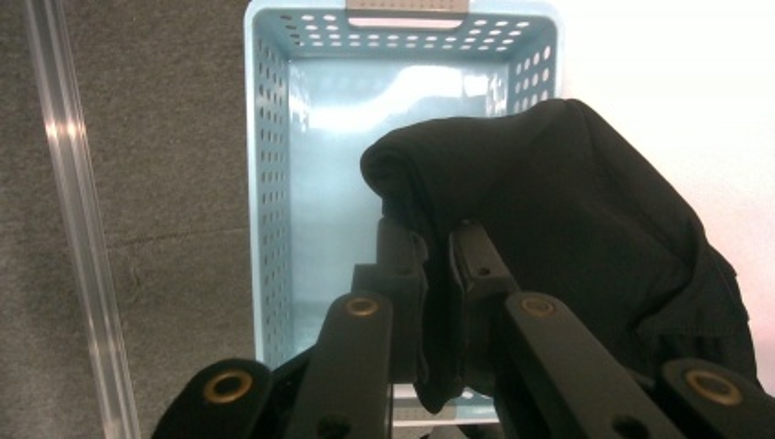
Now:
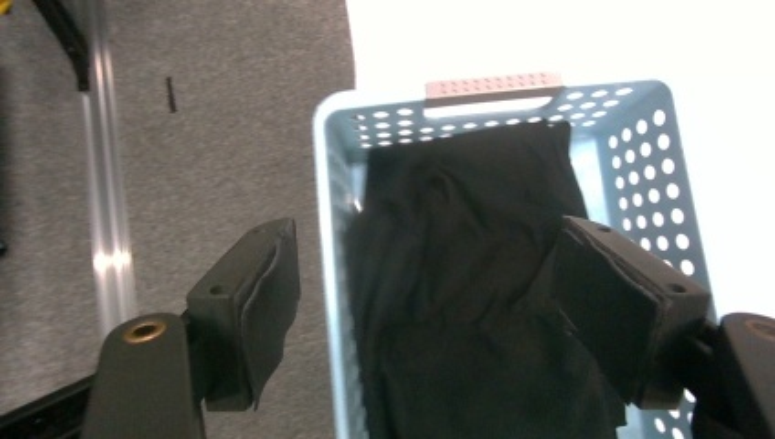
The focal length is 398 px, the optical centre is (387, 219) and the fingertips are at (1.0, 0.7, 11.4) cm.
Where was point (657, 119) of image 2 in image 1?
[545, 54]
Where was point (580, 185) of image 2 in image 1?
[487, 107]
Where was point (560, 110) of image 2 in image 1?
[471, 34]
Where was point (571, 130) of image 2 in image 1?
[485, 53]
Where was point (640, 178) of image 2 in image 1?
[528, 104]
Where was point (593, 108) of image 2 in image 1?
[501, 36]
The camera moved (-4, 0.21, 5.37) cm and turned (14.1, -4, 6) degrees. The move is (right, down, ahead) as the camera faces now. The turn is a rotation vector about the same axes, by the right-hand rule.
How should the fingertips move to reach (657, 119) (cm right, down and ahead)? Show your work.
In image 1: (545, 54)
Lens distortion: small
With the camera's turn undone = (545, 54) rotated by (-14.1, 4, -6) degrees = (553, 141)
Disparity in x = 553 - 657 = -104 px
Pixels from centre = 553 - 387 = 166 px
Depth = (focal length * move right - pixels from centre * move ahead) / disparity = (398 * (-4) - 166 * 5.37) / (-104) = (-1592 - 891.42) / (-104) = -2483.42 / (-104) = 23.9 cm
Right of the camera: about 16.4 cm
Down from the camera: about -6.1 cm
Offset = (right, down, depth) - fingertips = (16.4, -6.1, 23.9) - (1.0, 0.7, 11.4) = (15.4, -6.8, 12.5) cm
Between the fingers? no
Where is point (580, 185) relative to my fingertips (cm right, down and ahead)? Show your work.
In image 1: (487, 107)
Lens distortion: small
With the camera's turn undone = (487, 107) rotated by (-14.1, 4, -6) degrees = (505, 196)
Disparity in x = 505 - 580 = -75 px
Pixels from centre = 505 - 387 = 118 px
Depth = (focal length * move right - pixels from centre * move ahead) / disparity = (398 * (-4) - 118 * 5.37) / (-75) = (-1592 - 633.66) / (-75) = -2225.66 / (-75) = 29.7 cm
Right of the camera = (x - centre x) * depth / focal length = (580 - 387) * 29.7 / 398 = 14.4 cm
Down from the camera = (y - centre y) * depth / focal length = (185 - 219) * 29.7 / 398 = -2.5 cm
Offset = (right, down, depth) - fingertips = (14.4, -2.5, 29.7) - (1.0, 0.7, 11.4) = (13.4, -3.2, 18.3) cm
Between the fingers? no
